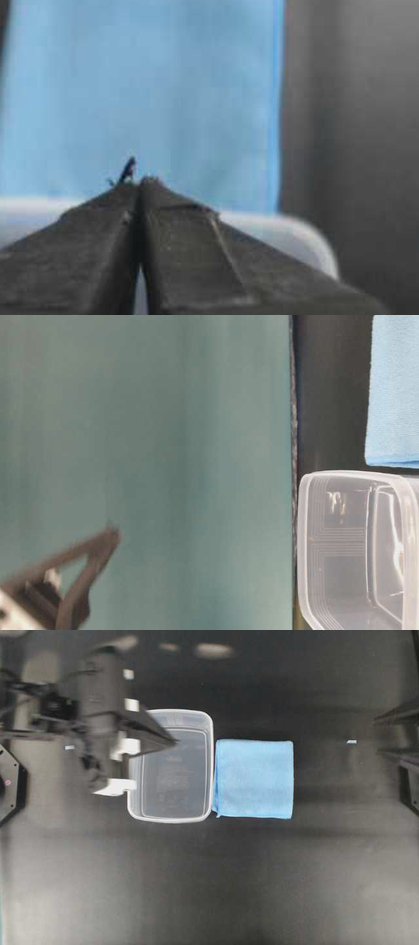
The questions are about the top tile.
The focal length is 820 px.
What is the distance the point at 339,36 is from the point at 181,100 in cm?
9.5

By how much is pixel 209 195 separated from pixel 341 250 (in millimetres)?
71

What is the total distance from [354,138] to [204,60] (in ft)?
0.285

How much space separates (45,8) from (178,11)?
2.79 inches

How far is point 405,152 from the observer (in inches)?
16.75

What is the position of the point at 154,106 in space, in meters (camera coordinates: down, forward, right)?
(-0.026, 0.415, -0.028)

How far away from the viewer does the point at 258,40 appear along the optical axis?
0.434 m

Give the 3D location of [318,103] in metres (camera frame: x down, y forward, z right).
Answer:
(-0.028, 0.430, 0.057)

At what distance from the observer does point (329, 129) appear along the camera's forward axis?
42.6 cm

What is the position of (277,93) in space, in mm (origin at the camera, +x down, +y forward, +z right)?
(-33, 427, 35)

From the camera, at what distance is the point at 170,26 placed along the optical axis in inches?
16.97

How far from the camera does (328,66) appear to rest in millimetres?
438

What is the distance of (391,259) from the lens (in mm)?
408

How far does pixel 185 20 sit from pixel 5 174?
0.125m

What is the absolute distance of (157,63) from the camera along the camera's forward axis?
1.388 feet

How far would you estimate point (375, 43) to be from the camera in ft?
1.458

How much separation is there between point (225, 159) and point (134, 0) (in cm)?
10.0

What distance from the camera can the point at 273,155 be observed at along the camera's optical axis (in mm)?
415
